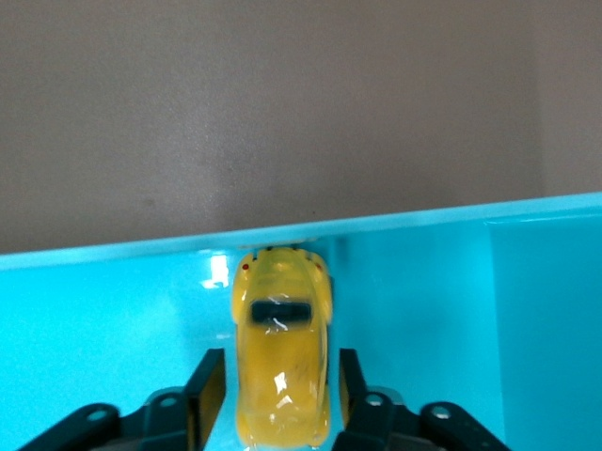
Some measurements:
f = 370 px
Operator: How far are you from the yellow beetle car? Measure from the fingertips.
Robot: Distance is 3cm.
